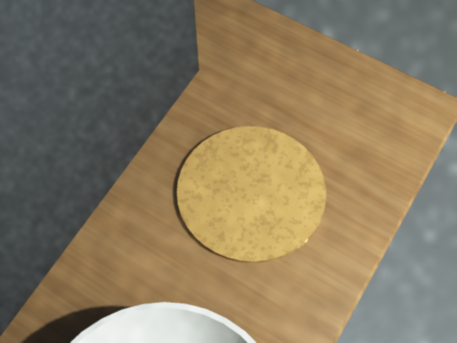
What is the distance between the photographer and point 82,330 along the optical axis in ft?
1.185

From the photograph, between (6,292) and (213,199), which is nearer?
(6,292)

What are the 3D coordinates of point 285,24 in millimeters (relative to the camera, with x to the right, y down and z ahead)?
(44, -114, 468)

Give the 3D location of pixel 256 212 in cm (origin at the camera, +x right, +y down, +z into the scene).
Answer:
(1.8, 2.7, 39.2)

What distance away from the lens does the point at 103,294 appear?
37.1 centimetres

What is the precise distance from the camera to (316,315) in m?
0.365

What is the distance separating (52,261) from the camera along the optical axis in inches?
14.78

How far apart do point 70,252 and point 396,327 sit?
86.3 cm

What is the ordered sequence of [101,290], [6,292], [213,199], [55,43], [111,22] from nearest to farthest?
[55,43] < [111,22] < [6,292] < [101,290] < [213,199]

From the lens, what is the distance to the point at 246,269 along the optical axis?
378 millimetres

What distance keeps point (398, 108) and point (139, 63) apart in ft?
0.626

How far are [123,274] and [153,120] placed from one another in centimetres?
10.7

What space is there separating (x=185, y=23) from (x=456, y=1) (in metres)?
1.264

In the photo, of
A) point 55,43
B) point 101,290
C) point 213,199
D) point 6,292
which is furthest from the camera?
point 213,199

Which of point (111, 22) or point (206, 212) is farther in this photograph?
point (206, 212)

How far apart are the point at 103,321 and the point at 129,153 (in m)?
0.123

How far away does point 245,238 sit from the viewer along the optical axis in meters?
0.383

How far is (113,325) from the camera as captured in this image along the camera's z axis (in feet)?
1.070

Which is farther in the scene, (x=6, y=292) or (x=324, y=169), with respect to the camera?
(x=324, y=169)

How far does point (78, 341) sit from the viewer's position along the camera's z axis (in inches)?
12.53

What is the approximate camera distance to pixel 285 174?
0.404 meters

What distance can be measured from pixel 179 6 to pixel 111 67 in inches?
2.70

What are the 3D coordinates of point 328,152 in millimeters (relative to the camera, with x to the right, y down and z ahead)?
(69, -13, 416)
